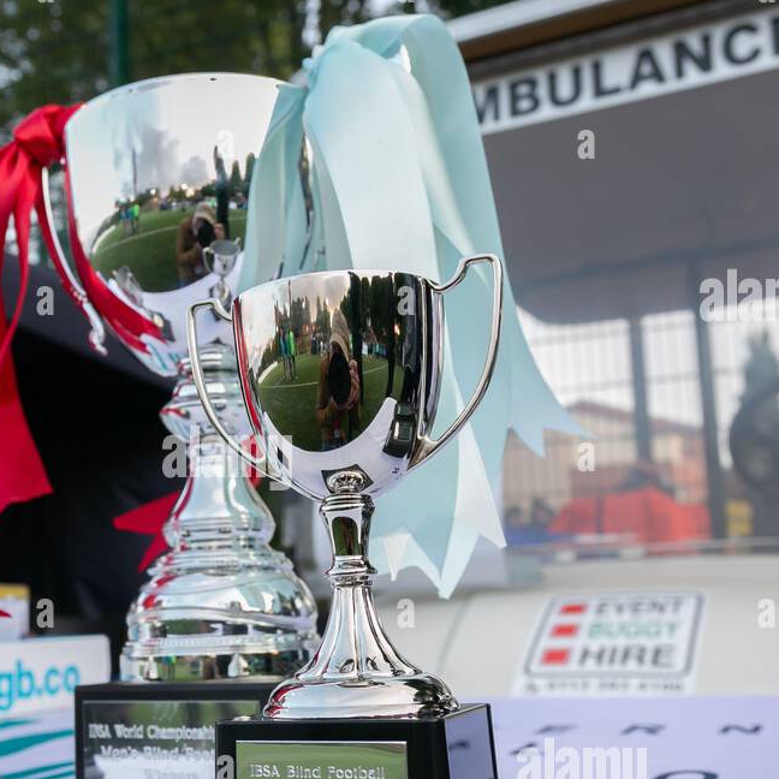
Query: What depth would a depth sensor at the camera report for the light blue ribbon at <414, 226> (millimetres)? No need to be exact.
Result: 671 mm
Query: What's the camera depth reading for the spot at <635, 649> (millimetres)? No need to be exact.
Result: 1482 mm
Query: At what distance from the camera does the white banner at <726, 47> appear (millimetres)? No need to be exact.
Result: 1836 mm
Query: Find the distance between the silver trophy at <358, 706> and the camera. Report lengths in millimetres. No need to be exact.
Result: 546 mm
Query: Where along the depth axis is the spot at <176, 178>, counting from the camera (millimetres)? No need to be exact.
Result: 736 mm
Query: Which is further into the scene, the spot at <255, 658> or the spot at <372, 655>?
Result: The spot at <255, 658>
